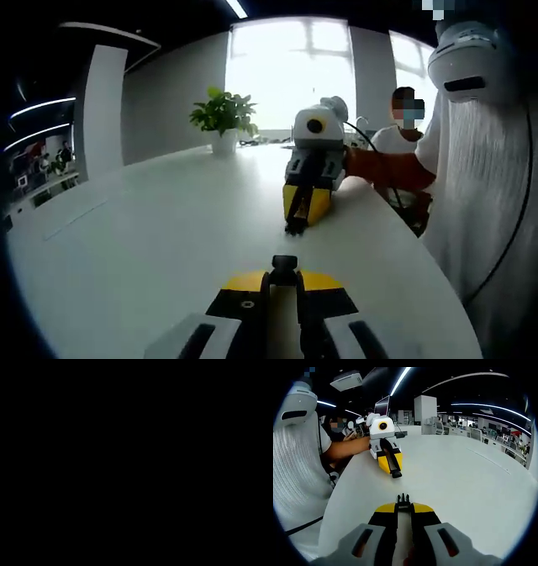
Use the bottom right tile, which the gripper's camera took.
- the buckle at (403, 498) depth value: 13.8 centimetres
- the surface at (378, 440) camera depth: 25.5 centimetres
- estimated 3D distance, the surface at (396, 412) to the buckle at (403, 498): 653.8 centimetres
- est. distance the surface at (382, 486) to the surface at (424, 418): 490.9 centimetres
- the surface at (356, 481) depth value: 18.7 centimetres
- deeper of the surface at (396, 412) and the surface at (382, 486): the surface at (396, 412)
- the surface at (381, 488) depth (from camera): 16.7 centimetres
- lens-to-surface at (464, 511) distance: 10.5 centimetres
